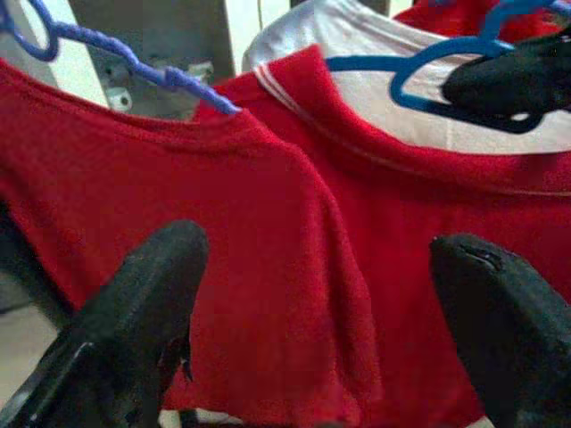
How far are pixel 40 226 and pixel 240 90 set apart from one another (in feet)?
0.519

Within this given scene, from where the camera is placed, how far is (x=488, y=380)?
2.87 inches

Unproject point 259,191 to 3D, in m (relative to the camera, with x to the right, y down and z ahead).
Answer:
(-0.017, -0.013, 0.206)

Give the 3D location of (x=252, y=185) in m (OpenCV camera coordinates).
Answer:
(-0.021, -0.017, 0.205)

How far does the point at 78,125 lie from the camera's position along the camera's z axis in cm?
20.5

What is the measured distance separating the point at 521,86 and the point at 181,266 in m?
0.176

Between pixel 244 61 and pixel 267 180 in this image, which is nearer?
pixel 267 180

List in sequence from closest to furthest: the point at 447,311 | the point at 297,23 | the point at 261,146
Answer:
1. the point at 447,311
2. the point at 261,146
3. the point at 297,23

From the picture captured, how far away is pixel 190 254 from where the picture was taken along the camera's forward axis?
8.3 cm

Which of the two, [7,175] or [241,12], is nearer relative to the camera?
[7,175]

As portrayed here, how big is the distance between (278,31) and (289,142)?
0.135 meters

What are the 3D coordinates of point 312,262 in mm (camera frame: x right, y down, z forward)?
(14, 28, 212)

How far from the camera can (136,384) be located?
6.3 centimetres

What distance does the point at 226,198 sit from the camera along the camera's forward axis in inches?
8.34

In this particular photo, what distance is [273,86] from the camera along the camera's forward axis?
0.703 ft

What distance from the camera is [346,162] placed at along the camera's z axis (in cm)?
21.8

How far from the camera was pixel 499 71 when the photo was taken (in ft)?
0.549

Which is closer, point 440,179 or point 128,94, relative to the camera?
point 440,179

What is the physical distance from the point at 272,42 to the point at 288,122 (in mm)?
123

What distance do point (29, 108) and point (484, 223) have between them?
0.880ft

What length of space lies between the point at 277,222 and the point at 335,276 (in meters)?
0.048

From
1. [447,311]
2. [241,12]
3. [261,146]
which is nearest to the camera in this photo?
[447,311]

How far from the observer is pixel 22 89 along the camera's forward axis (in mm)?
204
